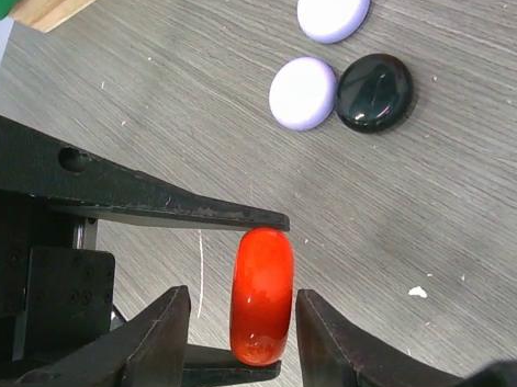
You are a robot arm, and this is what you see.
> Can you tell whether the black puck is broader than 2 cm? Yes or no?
Yes.
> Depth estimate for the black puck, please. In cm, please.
26.0 cm.
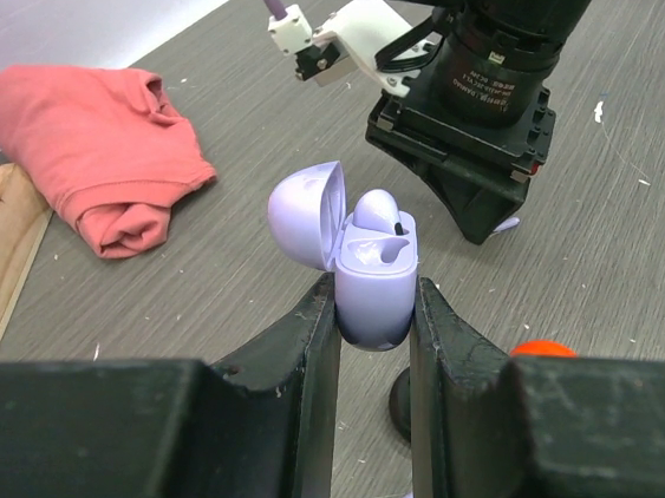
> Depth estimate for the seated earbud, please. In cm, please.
12.9 cm.
